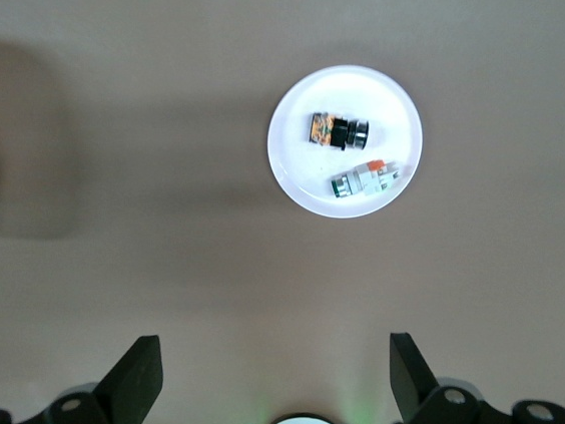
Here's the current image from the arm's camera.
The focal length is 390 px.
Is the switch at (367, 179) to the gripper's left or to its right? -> The switch at (367, 179)? right.
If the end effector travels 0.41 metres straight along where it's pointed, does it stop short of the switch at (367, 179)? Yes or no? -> No
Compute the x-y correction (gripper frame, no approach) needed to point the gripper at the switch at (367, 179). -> Shift 0.093 metres right and 0.049 metres up.
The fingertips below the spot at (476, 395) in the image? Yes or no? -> No.
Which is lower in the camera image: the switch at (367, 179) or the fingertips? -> In the camera image, the fingertips appear lower than the switch at (367, 179).
